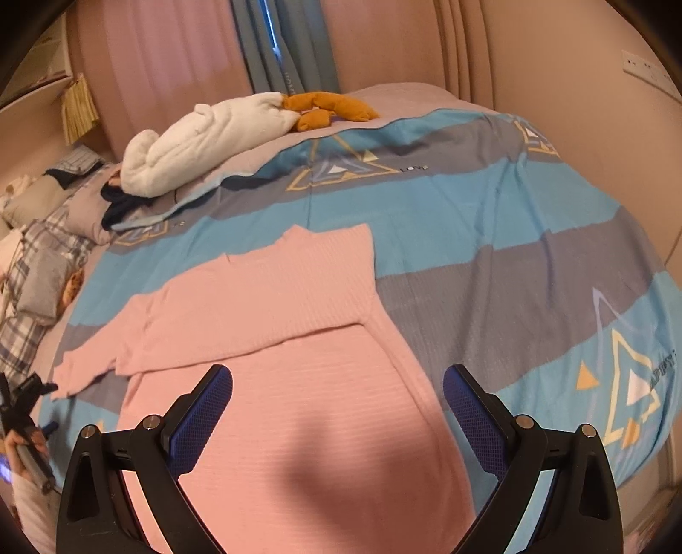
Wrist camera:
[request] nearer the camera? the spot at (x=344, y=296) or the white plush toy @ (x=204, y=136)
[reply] spot at (x=344, y=296)
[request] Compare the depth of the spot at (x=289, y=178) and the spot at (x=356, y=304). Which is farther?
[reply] spot at (x=289, y=178)
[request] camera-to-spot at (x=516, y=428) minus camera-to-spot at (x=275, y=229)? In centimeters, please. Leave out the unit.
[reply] -37.1
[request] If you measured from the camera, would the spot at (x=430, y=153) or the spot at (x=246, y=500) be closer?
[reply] spot at (x=246, y=500)
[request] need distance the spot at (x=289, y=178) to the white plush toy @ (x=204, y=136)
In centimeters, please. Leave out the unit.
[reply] 27.2
